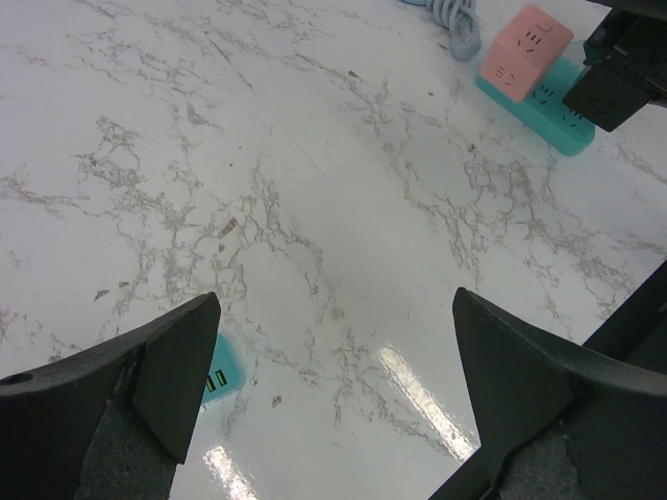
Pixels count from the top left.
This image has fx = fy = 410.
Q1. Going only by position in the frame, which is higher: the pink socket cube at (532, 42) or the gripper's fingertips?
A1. The pink socket cube at (532, 42)

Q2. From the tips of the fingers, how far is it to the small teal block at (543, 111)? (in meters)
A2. 0.420 meters

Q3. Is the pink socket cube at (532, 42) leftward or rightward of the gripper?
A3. Right

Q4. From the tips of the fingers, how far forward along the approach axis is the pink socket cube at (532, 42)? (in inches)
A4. 13.5 inches

